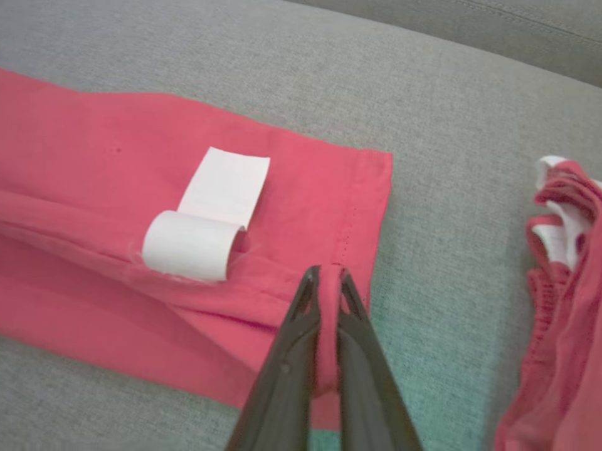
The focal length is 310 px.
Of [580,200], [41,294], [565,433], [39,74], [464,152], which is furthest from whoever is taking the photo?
[39,74]

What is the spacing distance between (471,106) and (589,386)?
169 millimetres

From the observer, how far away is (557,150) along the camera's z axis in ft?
0.579

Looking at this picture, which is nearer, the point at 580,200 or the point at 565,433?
the point at 565,433

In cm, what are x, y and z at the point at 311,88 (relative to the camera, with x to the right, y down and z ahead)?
(0.7, -8.4, 19.7)

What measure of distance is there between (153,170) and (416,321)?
0.135 metres

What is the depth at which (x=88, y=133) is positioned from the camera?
0.159 m

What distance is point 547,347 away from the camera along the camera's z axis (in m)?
0.096

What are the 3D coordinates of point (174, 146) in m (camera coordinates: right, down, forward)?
(-0.059, -0.037, 0.152)

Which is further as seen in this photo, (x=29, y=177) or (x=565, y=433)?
(x=29, y=177)

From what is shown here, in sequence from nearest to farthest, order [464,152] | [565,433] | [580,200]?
[565,433]
[580,200]
[464,152]

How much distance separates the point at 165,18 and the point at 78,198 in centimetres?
17.1

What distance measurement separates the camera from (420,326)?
0.129 metres

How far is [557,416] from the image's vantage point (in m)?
0.082

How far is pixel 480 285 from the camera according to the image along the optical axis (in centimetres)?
13.7

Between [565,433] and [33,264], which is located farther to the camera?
[33,264]

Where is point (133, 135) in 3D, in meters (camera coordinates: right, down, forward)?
(-0.080, -0.043, 0.157)

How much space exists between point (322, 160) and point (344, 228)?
0.131ft

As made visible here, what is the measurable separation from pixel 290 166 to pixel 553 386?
130mm

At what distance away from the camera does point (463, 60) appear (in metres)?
0.225

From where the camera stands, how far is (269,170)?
0.479 ft

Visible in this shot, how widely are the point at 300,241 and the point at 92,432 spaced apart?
0.113 m

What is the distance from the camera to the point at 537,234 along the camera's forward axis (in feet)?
0.405
